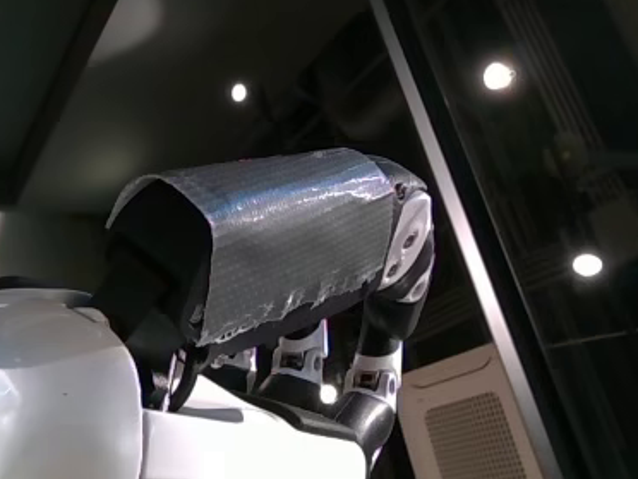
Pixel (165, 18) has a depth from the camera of 368 cm.
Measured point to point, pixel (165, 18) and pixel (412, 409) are 246 cm apart.
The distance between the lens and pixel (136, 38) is 377 cm.
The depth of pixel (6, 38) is 378 cm.
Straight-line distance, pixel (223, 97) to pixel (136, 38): 80 cm.
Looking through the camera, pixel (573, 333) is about 323 cm away.
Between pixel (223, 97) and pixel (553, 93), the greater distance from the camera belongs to pixel (223, 97).
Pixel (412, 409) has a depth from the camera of 332 cm.
